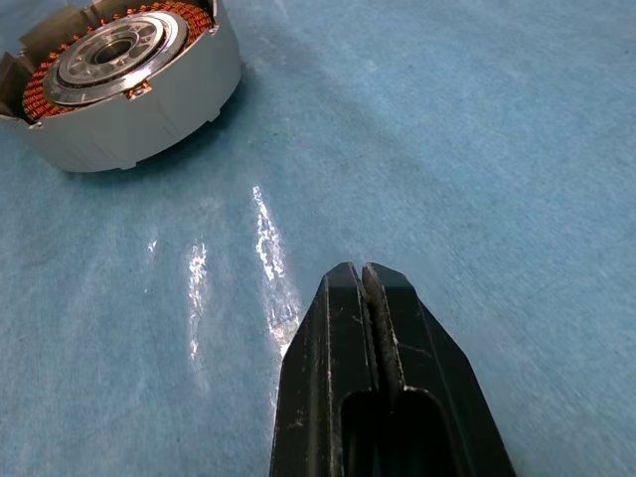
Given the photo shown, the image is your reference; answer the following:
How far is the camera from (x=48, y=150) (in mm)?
132

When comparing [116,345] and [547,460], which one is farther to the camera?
[116,345]

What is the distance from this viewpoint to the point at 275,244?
0.401 feet

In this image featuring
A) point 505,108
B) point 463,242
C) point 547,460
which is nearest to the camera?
point 547,460

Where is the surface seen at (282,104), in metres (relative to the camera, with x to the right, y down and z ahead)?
(-0.013, -0.054, 0.156)

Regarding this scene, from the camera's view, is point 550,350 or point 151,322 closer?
point 550,350

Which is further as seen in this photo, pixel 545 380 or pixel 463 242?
pixel 463 242

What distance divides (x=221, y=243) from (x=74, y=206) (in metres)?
0.068

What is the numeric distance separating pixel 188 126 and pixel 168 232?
0.038 m

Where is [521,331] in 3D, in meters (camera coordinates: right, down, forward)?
(0.051, 0.022, 0.095)

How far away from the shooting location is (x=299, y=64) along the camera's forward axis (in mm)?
169

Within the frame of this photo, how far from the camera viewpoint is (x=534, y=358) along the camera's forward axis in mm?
92

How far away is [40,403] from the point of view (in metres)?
0.108

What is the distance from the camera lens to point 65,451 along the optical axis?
0.100m

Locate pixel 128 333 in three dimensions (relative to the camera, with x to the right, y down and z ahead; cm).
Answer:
(-5.5, 2.8, 11.5)

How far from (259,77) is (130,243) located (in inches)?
3.53

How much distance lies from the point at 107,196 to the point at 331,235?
0.090 meters

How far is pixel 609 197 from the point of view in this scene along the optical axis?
0.110 metres

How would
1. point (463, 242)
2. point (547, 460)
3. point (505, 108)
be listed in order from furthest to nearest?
point (505, 108), point (463, 242), point (547, 460)

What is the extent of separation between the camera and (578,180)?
11.4 centimetres

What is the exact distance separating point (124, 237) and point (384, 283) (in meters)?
0.098

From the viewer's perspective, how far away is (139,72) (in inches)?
5.41
